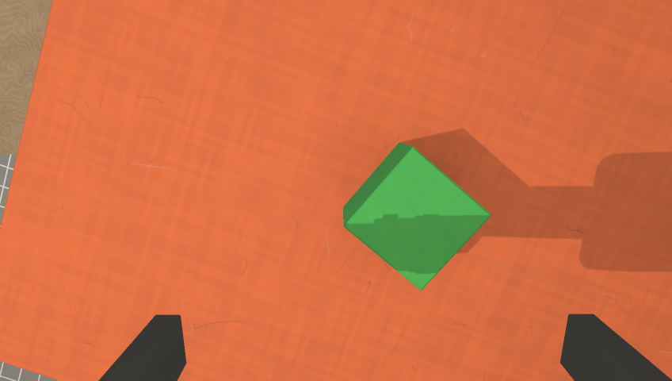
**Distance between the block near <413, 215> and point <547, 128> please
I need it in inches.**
3.9 in

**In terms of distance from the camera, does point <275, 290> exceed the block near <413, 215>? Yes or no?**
yes

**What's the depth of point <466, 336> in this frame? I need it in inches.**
9.2 in

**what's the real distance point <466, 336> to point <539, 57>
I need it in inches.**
6.2 in

